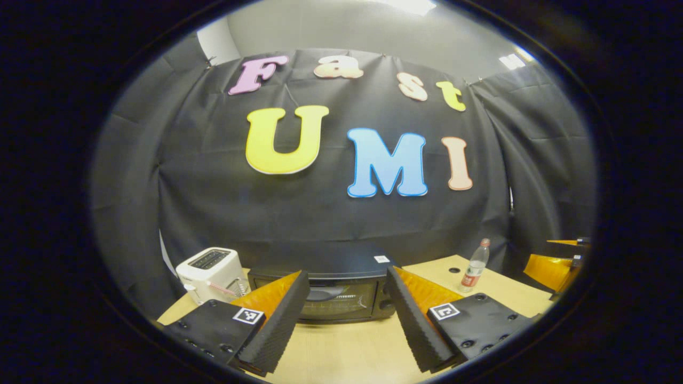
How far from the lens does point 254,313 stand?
60 mm

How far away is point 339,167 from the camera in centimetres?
64.7

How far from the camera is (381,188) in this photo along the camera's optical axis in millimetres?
677

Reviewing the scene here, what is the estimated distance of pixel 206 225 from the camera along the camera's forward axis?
54.9 cm

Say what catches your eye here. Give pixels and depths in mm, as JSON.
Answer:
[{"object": "shut electric oven", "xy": [333, 298], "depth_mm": 310}]

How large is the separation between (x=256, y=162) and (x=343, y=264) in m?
0.511

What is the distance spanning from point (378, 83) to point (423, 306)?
989 mm

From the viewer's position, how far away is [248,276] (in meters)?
0.289

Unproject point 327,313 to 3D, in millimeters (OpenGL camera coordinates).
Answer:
(-34, -323, -319)

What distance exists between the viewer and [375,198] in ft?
2.198

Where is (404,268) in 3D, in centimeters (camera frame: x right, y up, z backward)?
(28.1, -37.1, -66.3)

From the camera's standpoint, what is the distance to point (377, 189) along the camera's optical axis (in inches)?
26.60

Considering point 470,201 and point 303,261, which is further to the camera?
point 470,201

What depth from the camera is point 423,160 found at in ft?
2.320

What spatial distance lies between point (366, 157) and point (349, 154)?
0.072 meters

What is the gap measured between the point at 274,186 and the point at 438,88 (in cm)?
116.8

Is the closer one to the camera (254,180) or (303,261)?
(303,261)
